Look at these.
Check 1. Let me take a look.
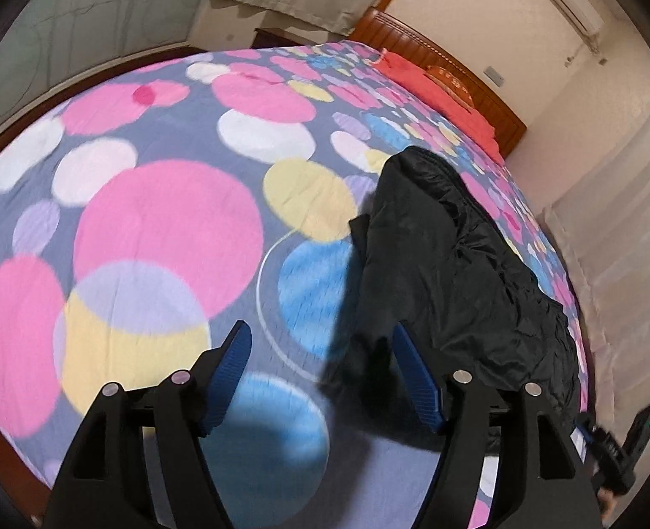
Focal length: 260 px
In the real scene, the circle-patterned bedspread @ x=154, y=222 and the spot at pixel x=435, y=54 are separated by 77.9 inches, point to point.
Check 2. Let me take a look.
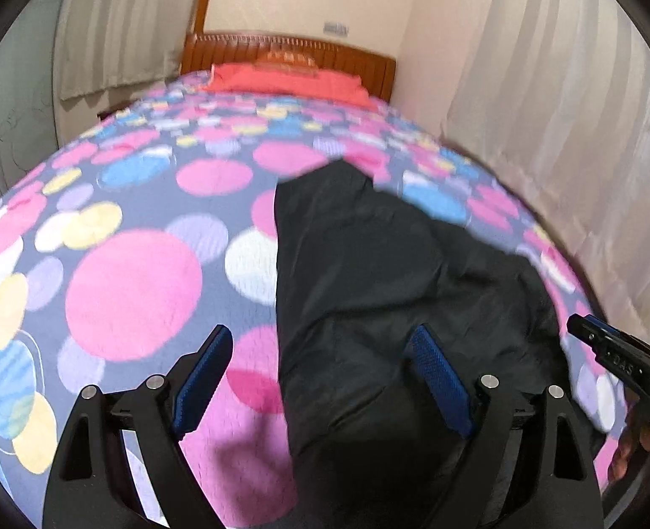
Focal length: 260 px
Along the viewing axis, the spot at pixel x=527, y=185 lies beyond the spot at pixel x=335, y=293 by 17.0 inches.
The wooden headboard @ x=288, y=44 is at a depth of 48.7 inches.
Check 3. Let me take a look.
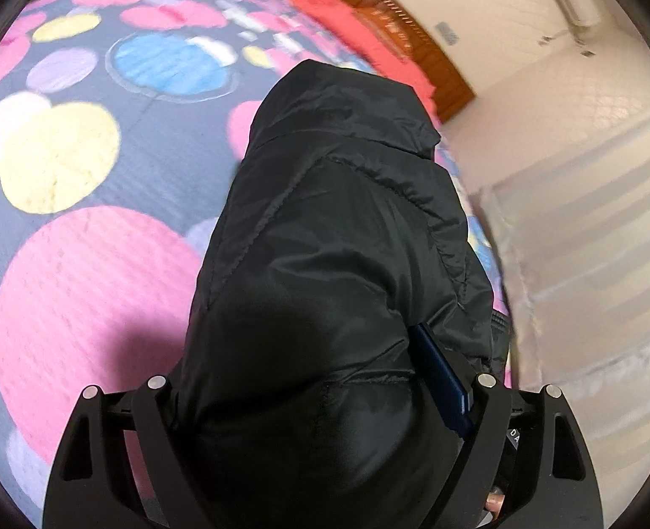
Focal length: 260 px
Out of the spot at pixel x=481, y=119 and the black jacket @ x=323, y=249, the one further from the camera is the spot at pixel x=481, y=119.
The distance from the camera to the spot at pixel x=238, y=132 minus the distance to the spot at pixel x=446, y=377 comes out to 5.3 inches.
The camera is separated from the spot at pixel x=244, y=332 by 3.3 inches.
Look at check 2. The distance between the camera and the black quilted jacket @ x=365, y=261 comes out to 6.6 inches.
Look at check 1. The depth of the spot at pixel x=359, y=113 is 18.3 inches.
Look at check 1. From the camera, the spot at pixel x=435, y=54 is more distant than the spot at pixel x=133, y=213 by 42.5 inches.
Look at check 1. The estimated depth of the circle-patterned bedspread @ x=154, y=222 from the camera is 6.2 inches.
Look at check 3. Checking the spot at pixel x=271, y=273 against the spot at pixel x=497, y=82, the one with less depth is the spot at pixel x=271, y=273.
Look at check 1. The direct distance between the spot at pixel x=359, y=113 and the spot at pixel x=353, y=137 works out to 5.9 inches.
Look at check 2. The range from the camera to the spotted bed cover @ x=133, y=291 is 8.1 inches.
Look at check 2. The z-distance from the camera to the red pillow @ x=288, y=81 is 42.7 inches.
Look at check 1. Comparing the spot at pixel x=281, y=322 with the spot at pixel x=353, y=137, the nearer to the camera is the spot at pixel x=281, y=322.
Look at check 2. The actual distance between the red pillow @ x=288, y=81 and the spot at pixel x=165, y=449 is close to 56.4 inches.
